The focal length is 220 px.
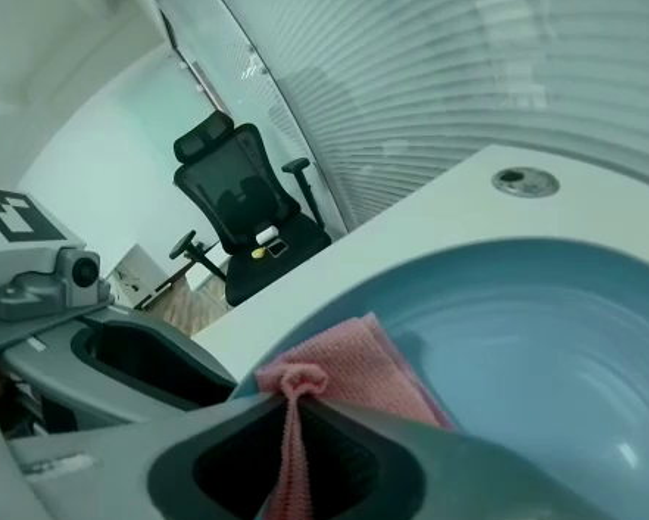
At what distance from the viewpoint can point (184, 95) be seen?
195.3 centimetres

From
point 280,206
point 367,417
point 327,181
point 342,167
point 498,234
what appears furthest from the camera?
point 280,206

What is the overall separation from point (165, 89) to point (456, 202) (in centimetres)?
316.5

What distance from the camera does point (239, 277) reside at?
3.061 feet

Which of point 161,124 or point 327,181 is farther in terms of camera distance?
point 161,124

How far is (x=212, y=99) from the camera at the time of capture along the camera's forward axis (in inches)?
79.54

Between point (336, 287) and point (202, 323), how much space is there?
1808 mm

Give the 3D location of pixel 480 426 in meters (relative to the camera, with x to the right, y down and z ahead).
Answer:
(0.070, 0.069, 0.072)

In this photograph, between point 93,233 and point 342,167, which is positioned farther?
point 93,233

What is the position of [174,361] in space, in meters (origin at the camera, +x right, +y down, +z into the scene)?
(-0.081, 0.055, 0.096)

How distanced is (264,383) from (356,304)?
6.5 cm

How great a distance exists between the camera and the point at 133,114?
1776mm

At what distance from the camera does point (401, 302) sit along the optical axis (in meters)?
0.113

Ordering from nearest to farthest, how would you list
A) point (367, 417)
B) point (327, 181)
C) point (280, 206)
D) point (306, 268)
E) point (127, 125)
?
point (367, 417) < point (306, 268) < point (327, 181) < point (280, 206) < point (127, 125)

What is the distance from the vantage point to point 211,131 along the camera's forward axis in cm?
100.5

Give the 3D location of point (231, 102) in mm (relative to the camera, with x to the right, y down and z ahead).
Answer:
(-606, -1114, 1301)

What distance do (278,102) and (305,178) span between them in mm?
332

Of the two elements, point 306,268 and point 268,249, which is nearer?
point 306,268

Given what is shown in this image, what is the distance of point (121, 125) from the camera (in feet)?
5.763

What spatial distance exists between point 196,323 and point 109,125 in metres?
2.556

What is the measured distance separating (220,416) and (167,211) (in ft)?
9.717

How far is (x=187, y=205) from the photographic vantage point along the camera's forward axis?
2347 mm

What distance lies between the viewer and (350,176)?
0.788 m
